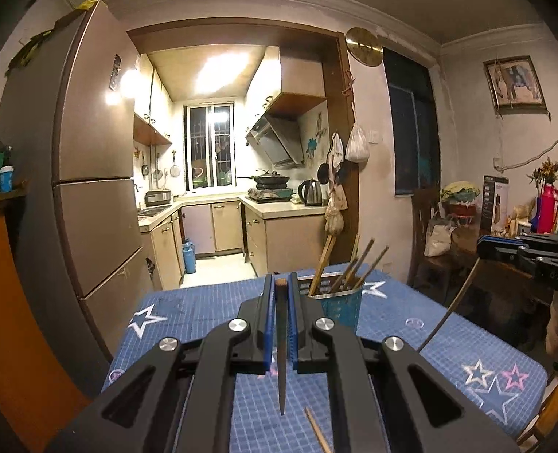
Point to the blue perforated utensil holder. It may not be in the frame, in which case answer "missing".
(341, 307)
In three-dimensional space, how far apart are point (151, 75) and point (418, 92)? Use centimetres. Round it. Don't use digits.
two hundred fifty-nine centimetres
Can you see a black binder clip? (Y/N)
N
